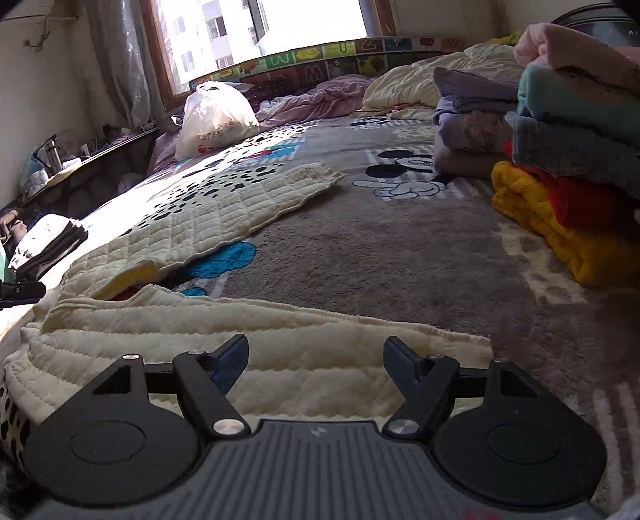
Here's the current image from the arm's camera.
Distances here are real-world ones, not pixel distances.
How far is it from the spot at (x=423, y=301) over to the spot at (x=125, y=121)?
About 87.6 inches, straight-line.

What is the direct line distance between the spot at (x=290, y=397) and the spot at (x=84, y=239)?
Around 27.0 inches.

Please report the distance between the lens and the spot at (x=556, y=284).
About 7.2 inches.

What depth would a depth sensor at the camera report for the spot at (x=125, y=121)?
Approximately 61.5 inches.

What's the range from the camera to the spot at (x=84, y=239)?
Estimated at 21.8 inches.

I want to know how far the spot at (x=127, y=213) is from the camera.
The spot at (x=127, y=213) sits about 24.8 inches away.

Let me know the depth of the spot at (x=549, y=116).
About 6.0 inches.

Calculate the distance from the spot at (x=549, y=116) to the spot at (x=127, y=213).
Looks like 31.9 inches.

